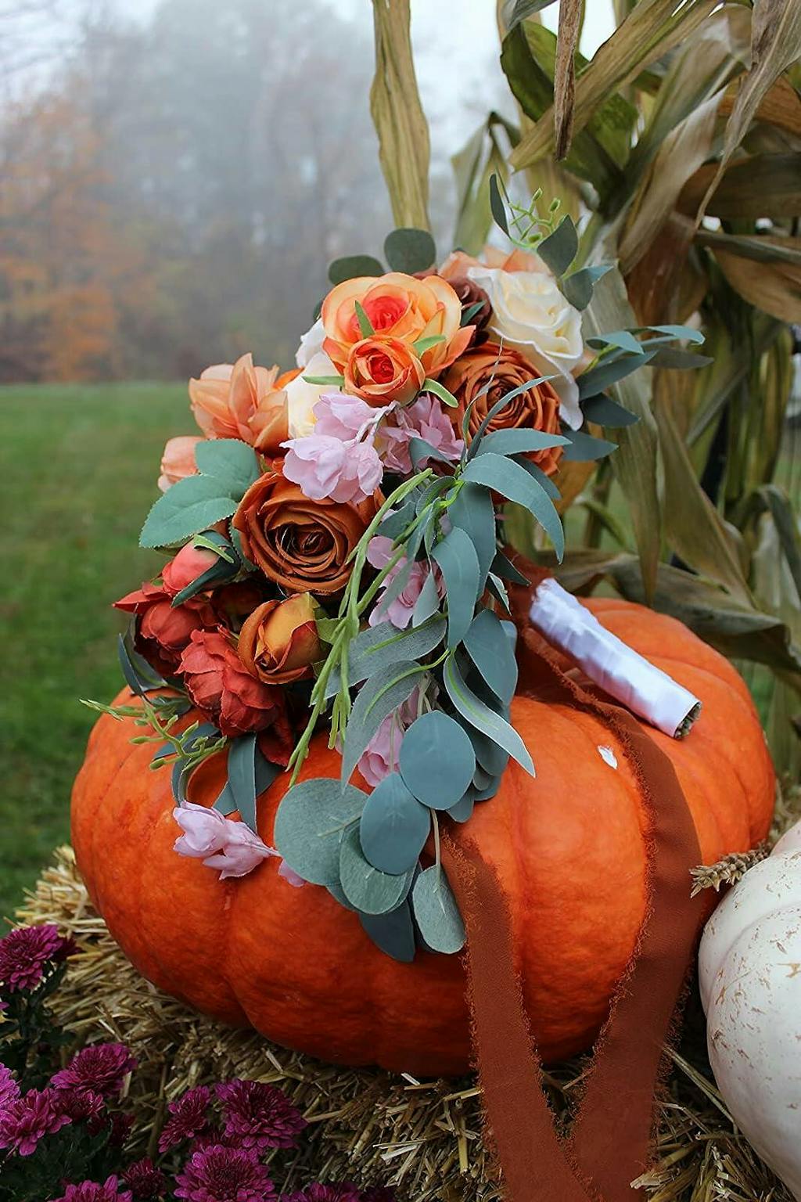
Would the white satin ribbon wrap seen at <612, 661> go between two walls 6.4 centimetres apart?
yes
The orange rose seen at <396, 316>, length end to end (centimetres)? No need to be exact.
Roughly 8 centimetres at its longest.
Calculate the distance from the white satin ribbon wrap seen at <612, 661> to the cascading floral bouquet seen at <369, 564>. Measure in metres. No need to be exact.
0.16 metres or so.
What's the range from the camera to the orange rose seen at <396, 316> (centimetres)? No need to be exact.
87 centimetres.
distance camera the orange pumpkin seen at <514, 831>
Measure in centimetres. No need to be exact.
I'd estimate 85 centimetres.
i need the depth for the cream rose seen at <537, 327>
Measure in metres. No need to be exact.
About 0.91 metres from the camera.
